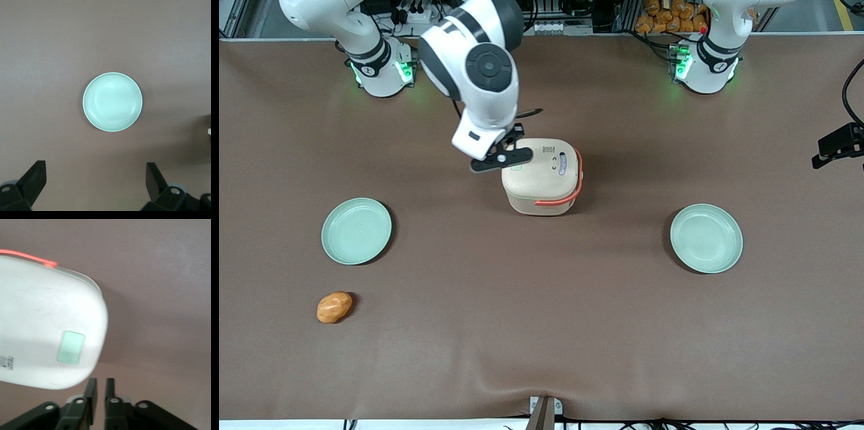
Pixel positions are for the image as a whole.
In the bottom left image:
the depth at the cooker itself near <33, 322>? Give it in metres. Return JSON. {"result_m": 0.20}
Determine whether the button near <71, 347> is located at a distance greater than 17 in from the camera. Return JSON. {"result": false}
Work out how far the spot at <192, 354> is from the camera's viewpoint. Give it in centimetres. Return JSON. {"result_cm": 43}
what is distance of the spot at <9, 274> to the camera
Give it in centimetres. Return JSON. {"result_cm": 19}
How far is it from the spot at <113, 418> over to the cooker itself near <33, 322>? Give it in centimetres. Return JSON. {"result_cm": 15}
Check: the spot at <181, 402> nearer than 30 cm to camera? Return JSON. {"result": false}
